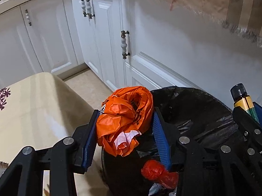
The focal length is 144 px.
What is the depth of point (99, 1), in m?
0.562
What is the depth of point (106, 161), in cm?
19.7
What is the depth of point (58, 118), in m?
0.169
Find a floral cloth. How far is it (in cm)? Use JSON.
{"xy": [30, 107], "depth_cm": 18.2}
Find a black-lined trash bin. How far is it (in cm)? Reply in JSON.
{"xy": [194, 107], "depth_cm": 29.8}
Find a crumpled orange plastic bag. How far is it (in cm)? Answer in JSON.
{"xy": [123, 119], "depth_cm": 9.8}
